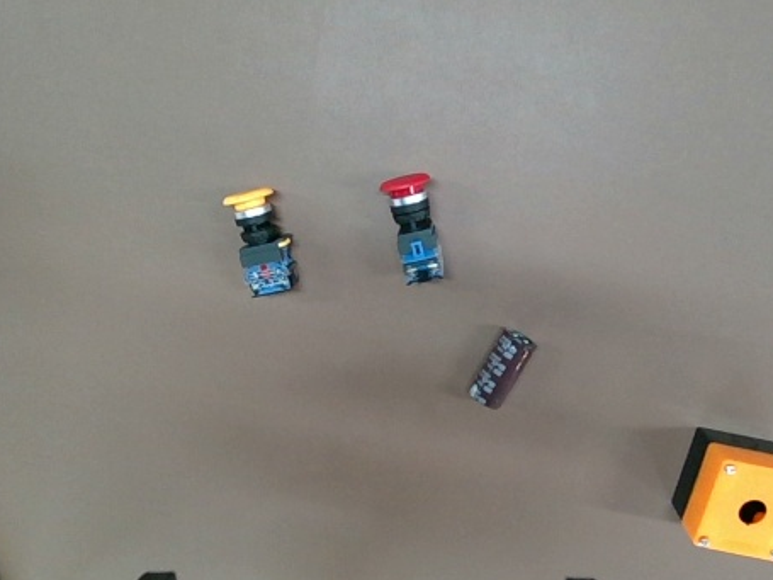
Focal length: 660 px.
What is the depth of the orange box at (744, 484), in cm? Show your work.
Real span ≈ 9.6 cm
Edge pixels: (725, 552), (757, 440)
Apparent span = √((757 − 725)² + (552 − 440)²) = 116 px
Distance = focal length × real span / apparent span = 660 × 9.6 / 116 = 54.6 cm
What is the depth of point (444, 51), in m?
0.481
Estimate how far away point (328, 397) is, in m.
0.571
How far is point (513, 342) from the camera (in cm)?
52.3
